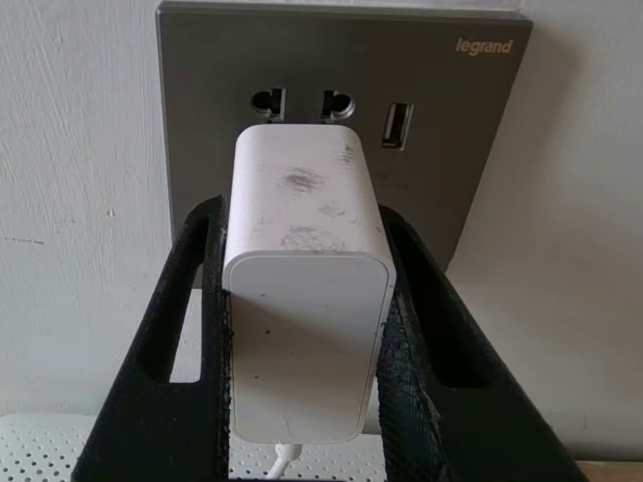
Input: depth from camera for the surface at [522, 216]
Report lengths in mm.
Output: 178 mm
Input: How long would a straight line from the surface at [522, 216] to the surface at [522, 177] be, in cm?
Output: 1.5 cm
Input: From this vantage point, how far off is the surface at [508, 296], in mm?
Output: 199 mm
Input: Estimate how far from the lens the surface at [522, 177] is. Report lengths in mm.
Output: 168 mm
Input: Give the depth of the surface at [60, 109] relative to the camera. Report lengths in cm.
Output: 14.1 cm
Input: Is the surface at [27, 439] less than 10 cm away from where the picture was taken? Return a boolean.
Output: False
